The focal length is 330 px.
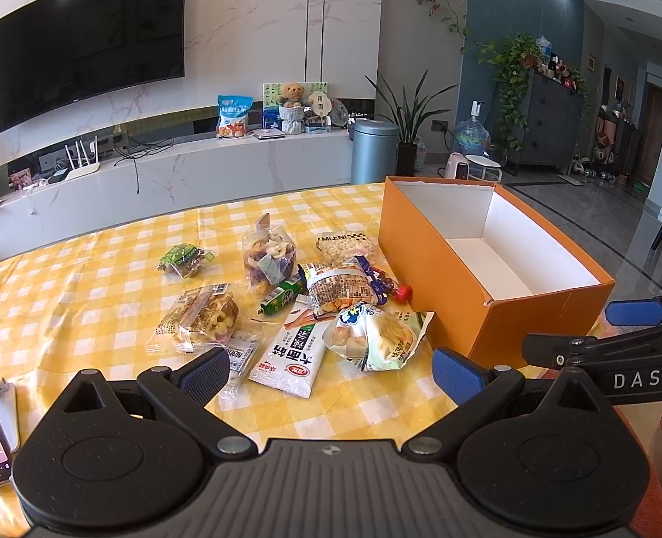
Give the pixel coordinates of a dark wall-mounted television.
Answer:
[85, 52]

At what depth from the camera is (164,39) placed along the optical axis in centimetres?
116.6

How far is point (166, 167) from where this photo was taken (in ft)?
4.641

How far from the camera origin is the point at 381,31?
1.677 metres

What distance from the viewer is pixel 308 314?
38.1 cm

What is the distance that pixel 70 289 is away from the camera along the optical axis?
0.403m

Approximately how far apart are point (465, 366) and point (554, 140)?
3357 mm

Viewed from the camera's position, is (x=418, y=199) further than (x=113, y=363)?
Yes

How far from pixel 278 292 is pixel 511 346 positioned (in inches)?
10.86

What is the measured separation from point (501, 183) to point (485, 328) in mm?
2354

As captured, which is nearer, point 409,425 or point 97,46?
point 409,425

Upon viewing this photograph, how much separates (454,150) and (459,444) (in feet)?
8.544

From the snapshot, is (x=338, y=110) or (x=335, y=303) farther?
(x=338, y=110)

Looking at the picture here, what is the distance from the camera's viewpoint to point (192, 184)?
60.05 inches

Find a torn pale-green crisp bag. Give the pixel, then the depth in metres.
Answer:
[373, 337], 0.294 metres

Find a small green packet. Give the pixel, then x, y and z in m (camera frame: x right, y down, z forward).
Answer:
[183,259], at (-0.213, -0.015, 0.436)

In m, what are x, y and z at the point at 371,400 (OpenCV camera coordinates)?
(0.040, 0.128, 0.299)

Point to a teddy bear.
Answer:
[292,95]

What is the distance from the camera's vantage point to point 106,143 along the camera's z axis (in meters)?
1.368

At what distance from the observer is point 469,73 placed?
2.038 metres

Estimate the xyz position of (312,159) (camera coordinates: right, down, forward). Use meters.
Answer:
(-0.102, -0.606, 1.732)

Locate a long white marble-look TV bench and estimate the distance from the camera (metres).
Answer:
(198,165), 1.491 metres
